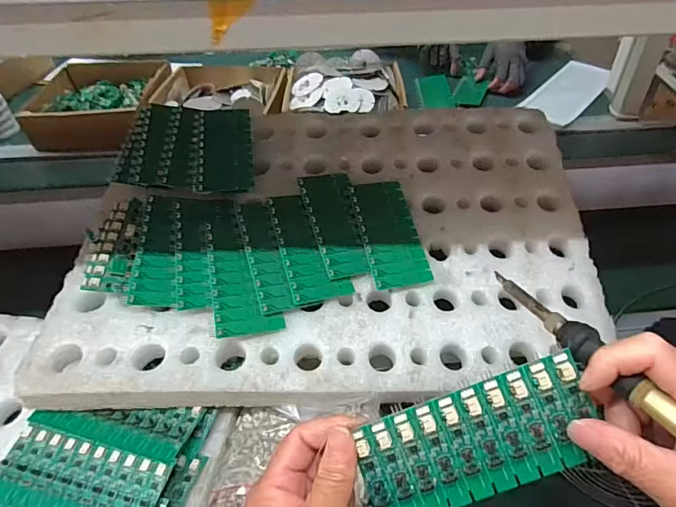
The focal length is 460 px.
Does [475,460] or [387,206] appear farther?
[387,206]

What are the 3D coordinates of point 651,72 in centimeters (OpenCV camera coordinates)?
(55.5, -32.0, 73.5)

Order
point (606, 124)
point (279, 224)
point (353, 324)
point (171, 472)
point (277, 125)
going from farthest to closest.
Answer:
point (606, 124) > point (277, 125) > point (279, 224) > point (353, 324) > point (171, 472)

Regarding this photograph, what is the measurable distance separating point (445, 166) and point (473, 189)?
0.155ft

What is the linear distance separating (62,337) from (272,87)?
1.774ft

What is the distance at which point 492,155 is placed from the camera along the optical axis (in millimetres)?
560

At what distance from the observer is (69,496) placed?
0.397m

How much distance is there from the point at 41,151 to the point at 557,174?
841 millimetres

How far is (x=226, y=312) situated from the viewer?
17.57 inches

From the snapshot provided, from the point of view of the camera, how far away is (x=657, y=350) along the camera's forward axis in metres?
0.211

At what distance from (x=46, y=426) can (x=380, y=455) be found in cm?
31.4

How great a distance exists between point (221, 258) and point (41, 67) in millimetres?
877

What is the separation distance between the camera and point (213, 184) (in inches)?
21.29

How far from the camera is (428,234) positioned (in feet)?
1.677

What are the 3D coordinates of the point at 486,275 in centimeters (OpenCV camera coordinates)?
(16.3, 2.3, 48.2)

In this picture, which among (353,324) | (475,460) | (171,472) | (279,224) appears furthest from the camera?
(279,224)

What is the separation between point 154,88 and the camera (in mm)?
834

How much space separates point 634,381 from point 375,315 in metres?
0.265

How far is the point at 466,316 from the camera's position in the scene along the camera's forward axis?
457 millimetres

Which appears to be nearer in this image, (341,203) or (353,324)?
(353,324)

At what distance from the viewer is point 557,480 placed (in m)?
0.406

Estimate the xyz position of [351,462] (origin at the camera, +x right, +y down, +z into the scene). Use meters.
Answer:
(0.009, 0.120, 0.268)

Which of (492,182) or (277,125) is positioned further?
(277,125)
